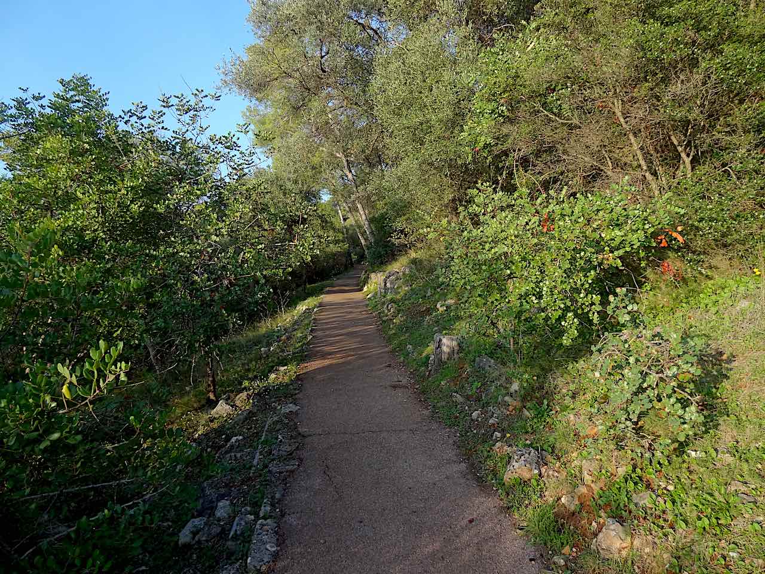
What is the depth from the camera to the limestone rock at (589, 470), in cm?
373.6
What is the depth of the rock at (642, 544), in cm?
296.7
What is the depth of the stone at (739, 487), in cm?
302.9
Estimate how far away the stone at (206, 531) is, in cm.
395.5
